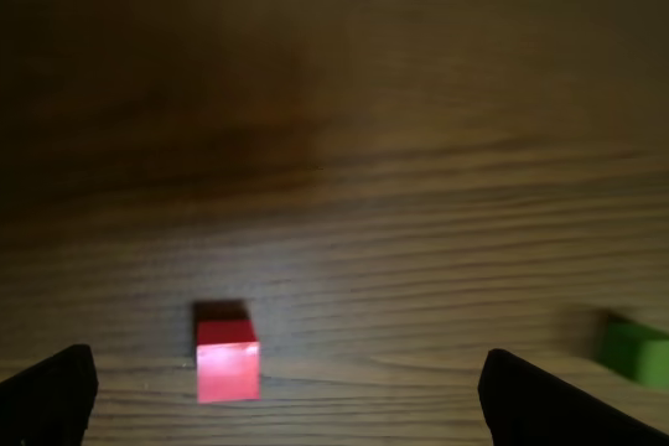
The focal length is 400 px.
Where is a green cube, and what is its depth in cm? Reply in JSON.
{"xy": [644, 353], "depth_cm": 21.1}
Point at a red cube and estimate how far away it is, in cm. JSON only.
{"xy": [226, 336], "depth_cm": 17.6}
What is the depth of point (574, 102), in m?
0.210
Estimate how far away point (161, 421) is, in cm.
19.4
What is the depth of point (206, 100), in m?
0.178
